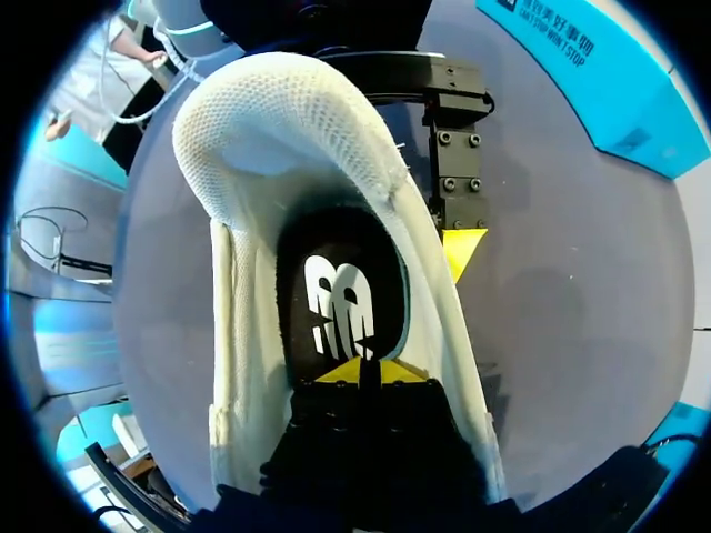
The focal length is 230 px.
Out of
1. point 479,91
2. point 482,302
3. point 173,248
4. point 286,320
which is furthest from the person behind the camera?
point 173,248

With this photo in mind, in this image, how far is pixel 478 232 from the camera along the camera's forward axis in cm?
9.1

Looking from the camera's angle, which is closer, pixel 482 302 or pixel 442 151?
pixel 442 151

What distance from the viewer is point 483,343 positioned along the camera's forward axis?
12.8 centimetres

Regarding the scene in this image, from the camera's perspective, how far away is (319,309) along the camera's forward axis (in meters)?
0.11

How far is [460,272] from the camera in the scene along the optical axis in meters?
0.10

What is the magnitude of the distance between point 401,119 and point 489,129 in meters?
0.07

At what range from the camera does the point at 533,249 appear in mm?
128

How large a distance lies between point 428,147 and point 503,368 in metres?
0.16

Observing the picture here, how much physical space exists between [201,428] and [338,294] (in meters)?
0.21

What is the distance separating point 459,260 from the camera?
3.78 inches

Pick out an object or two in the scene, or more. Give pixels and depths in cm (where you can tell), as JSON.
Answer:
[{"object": "black insole", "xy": [339, 301], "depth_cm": 11.4}, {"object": "shoe", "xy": [239, 368]}]

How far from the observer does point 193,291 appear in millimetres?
157

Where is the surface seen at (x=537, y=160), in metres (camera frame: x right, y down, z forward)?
(0.129, -0.088, 0.133)

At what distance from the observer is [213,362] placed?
14.8 cm

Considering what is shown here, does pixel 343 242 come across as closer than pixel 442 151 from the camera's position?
No

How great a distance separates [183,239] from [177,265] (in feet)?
0.08

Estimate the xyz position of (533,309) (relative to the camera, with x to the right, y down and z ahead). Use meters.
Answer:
(0.106, 0.024, 0.125)
